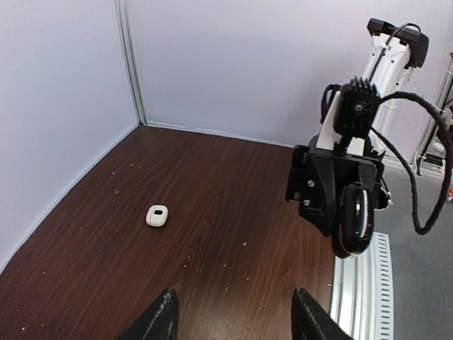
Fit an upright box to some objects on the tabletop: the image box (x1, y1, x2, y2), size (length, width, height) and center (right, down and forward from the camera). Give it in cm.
small white case: [146, 205, 168, 227], [4.8, 4.4, 2.4], [-15.2, 10.4, 50.0] cm

